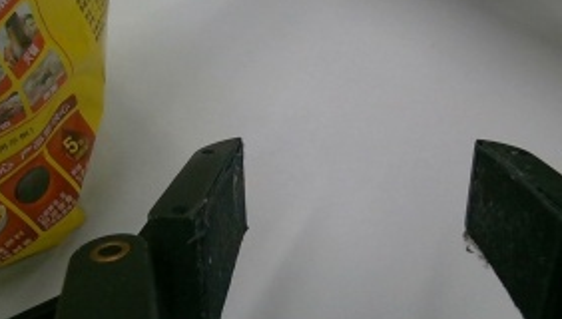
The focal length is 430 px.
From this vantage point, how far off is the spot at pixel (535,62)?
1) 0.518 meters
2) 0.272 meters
2
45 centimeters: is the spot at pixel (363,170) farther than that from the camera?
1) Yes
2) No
2
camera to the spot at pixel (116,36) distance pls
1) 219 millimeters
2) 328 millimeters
1
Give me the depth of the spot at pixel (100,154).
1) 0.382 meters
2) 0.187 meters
2
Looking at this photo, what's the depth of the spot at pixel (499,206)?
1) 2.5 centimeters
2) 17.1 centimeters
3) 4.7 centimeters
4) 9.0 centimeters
4
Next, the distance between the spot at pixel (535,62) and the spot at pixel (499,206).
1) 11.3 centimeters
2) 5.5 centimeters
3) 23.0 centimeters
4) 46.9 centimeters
3
